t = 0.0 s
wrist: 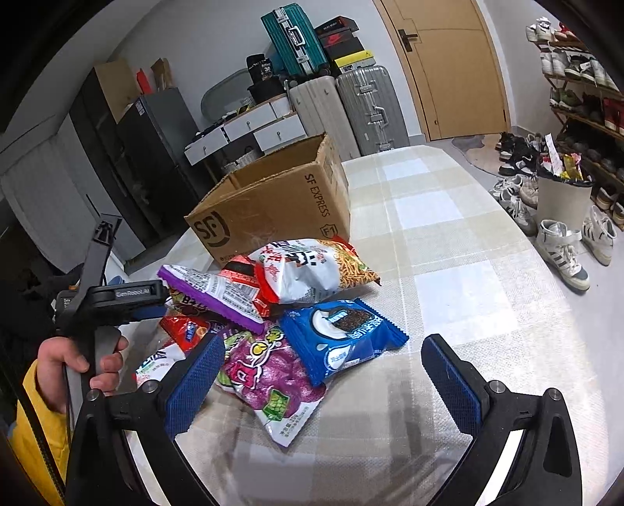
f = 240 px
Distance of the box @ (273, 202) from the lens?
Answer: 10.4 in
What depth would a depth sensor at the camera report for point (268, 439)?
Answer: 5.5 in
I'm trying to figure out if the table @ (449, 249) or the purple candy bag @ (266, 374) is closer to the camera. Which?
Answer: The purple candy bag
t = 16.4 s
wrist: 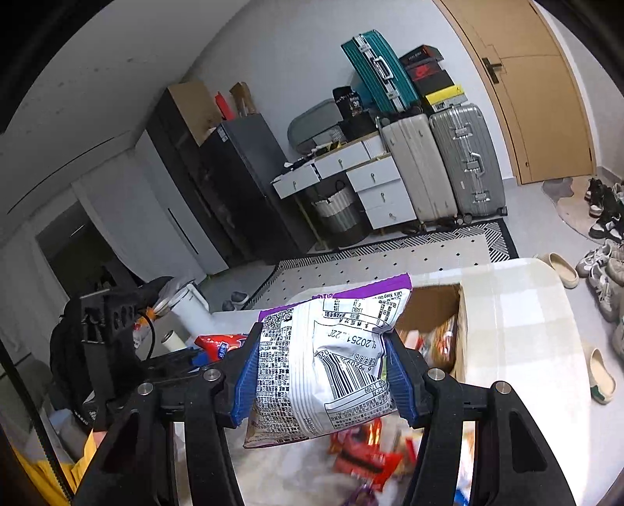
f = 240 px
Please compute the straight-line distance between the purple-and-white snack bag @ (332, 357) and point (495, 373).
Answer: 12.6 in
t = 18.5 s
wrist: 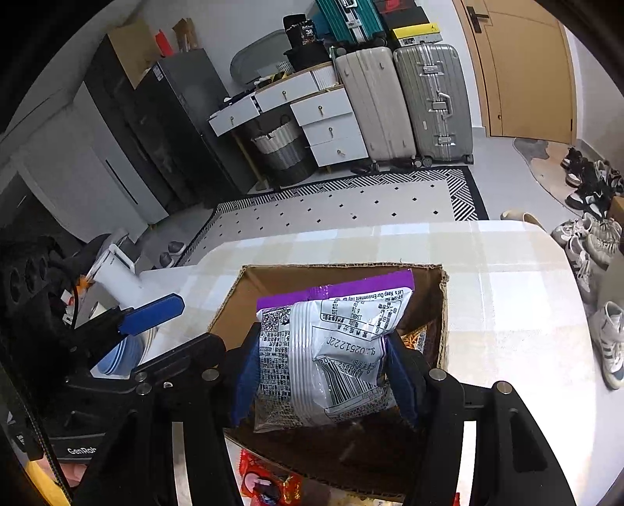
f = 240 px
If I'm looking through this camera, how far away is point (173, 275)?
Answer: 29.6 in
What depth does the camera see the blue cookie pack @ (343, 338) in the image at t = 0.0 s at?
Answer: 6.1 in
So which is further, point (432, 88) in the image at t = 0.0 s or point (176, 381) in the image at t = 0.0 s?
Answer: Point (432, 88) in the image at t = 0.0 s
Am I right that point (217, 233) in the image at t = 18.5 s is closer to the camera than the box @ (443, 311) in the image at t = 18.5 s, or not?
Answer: No
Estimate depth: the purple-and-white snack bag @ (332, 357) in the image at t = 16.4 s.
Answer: 3.5 in
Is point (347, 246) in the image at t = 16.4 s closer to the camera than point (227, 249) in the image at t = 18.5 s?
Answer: No
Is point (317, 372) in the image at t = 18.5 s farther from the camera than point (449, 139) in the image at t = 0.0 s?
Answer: No
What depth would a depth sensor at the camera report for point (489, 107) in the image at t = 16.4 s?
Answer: 49.8 in
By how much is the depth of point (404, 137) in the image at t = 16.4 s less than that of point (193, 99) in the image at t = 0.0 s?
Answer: 16.4 in
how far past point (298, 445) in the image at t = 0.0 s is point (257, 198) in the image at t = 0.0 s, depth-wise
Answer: 5.1 in
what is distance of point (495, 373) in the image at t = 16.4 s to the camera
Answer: 10.0 in
